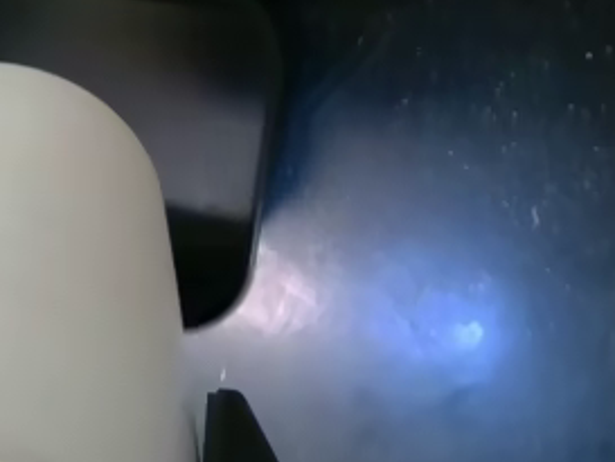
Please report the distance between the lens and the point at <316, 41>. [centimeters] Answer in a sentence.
It's 19.8cm away.
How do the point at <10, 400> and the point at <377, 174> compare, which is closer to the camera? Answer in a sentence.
The point at <10, 400> is closer.
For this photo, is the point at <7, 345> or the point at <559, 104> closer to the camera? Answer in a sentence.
The point at <7, 345> is closer to the camera.
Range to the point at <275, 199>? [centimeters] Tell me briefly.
Roughly 21.2cm.
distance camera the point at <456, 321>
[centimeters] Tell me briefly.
About 21.5cm from the camera.
